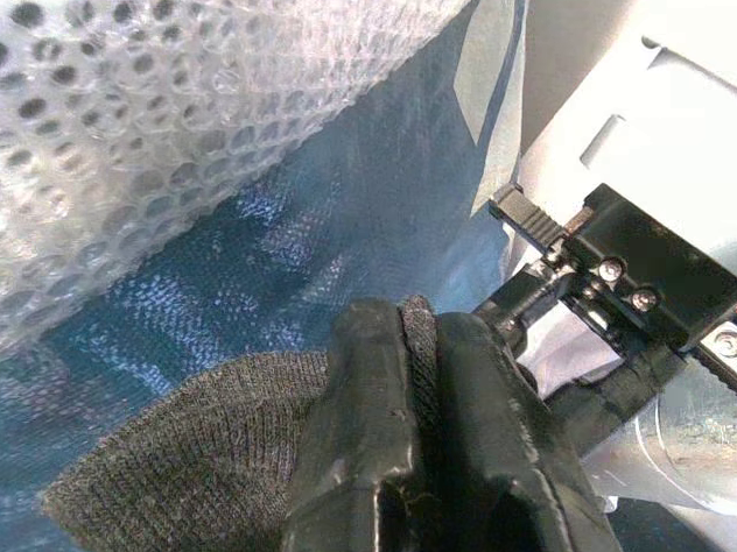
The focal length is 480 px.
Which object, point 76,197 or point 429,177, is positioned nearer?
point 76,197

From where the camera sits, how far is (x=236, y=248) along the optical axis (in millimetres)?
167

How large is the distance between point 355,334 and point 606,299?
0.09 meters

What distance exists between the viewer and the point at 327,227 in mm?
206

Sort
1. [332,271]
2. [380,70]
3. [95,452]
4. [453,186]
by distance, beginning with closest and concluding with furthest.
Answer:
[95,452] → [380,70] → [332,271] → [453,186]

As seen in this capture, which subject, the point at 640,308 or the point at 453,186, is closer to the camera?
the point at 640,308

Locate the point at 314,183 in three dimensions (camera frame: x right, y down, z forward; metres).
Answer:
(-0.021, -0.036, 0.184)

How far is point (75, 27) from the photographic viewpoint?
0.08 m

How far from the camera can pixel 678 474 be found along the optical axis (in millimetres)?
282

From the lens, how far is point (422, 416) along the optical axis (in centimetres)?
7.2

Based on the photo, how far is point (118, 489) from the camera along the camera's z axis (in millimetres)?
79

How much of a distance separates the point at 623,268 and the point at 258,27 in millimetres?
109

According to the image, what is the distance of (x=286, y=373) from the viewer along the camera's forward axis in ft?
0.31

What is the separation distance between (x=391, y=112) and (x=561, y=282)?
10.7 centimetres

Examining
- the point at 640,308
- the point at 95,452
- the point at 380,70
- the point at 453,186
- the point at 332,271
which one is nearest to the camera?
the point at 95,452

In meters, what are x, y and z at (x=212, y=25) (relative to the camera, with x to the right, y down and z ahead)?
(-0.033, -0.052, 0.099)

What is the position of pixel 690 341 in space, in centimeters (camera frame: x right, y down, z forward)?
(7.9, 1.6, 11.6)

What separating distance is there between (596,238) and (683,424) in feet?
0.66

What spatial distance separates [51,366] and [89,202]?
2.24 inches

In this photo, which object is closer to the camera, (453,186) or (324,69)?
(324,69)

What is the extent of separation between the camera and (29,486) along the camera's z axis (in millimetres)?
154

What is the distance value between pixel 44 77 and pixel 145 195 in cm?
3.5

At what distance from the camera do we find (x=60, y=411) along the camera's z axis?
145 mm
